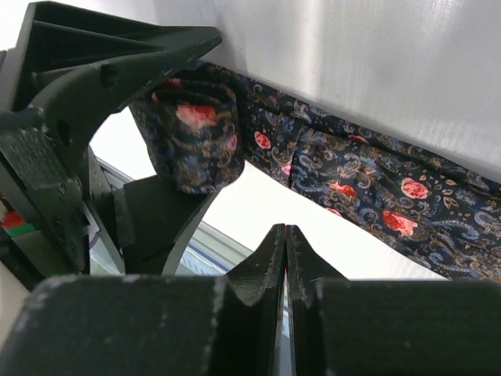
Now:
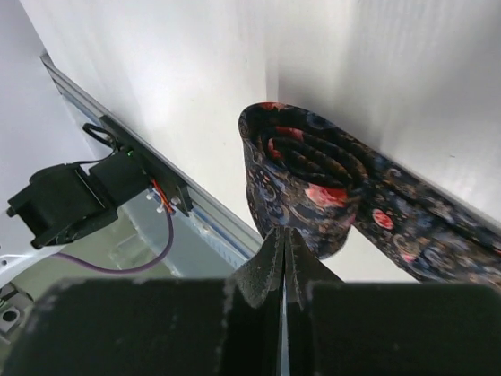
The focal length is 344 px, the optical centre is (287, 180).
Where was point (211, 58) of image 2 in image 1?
hidden
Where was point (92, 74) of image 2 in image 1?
hidden
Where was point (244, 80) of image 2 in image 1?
hidden
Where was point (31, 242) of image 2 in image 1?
out of view
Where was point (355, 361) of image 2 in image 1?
on the gripper
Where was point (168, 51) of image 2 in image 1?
hidden
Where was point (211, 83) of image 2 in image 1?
hidden
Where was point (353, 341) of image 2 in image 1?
on the gripper
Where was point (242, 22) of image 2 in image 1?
out of view
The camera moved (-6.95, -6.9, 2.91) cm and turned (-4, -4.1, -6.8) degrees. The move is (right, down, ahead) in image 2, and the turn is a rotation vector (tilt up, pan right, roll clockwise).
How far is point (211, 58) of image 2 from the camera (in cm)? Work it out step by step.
In image 1: hidden, so can't triangulate
Depth ≈ 24.5 cm
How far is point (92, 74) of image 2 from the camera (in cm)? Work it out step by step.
In image 1: hidden, so can't triangulate
Depth ≈ 44.8 cm
